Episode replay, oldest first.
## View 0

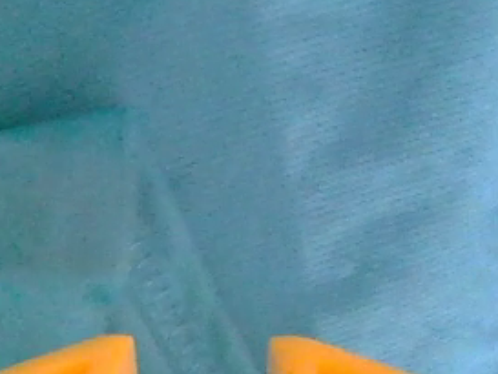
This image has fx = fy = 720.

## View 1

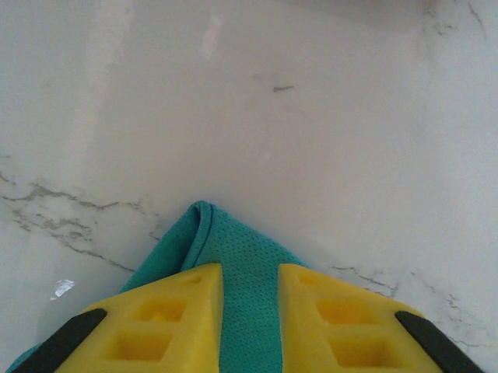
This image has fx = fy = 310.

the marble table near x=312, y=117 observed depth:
93 millimetres
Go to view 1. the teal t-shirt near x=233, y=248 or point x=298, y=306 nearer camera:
Point x=298, y=306
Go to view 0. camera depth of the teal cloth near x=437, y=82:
159 millimetres
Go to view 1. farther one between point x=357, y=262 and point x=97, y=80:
Point x=357, y=262
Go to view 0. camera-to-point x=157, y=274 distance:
135 millimetres
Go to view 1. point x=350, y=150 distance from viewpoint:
99 millimetres
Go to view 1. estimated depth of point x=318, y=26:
87 millimetres
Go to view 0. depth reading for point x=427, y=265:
169 millimetres
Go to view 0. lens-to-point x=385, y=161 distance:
157 millimetres
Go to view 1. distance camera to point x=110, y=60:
77 millimetres
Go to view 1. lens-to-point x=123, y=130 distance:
82 millimetres
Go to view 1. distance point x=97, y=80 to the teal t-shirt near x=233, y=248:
58 millimetres
